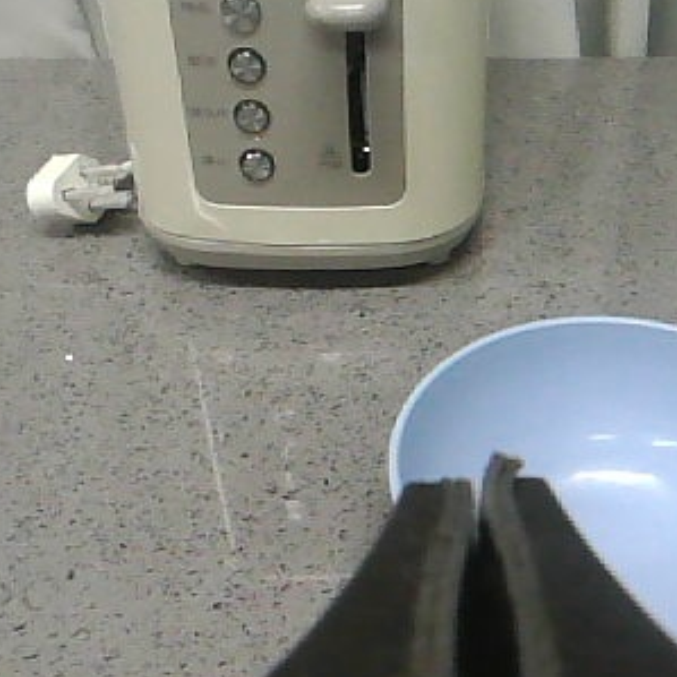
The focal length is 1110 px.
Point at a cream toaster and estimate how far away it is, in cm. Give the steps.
Pixel: (284, 32)
Edges: (107, 30), (485, 40)
Size in pixels = √((485 - 107)² + (40 - 30)²) = 378 px
Real size ≈ 14.1 cm
Depth = focal length × real size / size in pixels = 1110 × 14.1 / 378 = 41.4 cm
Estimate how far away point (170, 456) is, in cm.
39.2
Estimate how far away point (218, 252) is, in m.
0.461
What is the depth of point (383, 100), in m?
0.421
